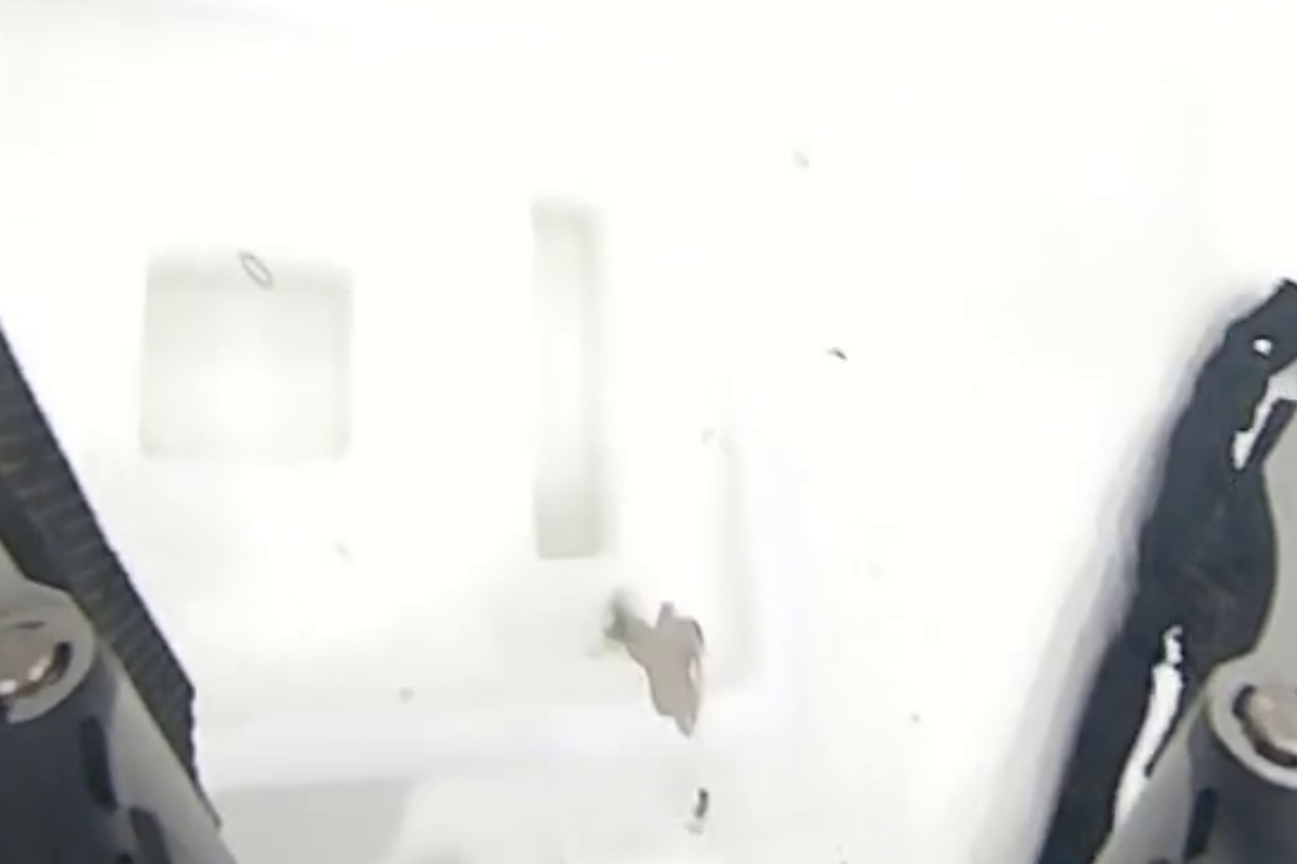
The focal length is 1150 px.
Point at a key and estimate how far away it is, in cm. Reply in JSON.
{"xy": [664, 661], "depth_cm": 32.9}
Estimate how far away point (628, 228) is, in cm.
35.2
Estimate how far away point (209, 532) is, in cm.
28.7
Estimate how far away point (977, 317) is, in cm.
39.8
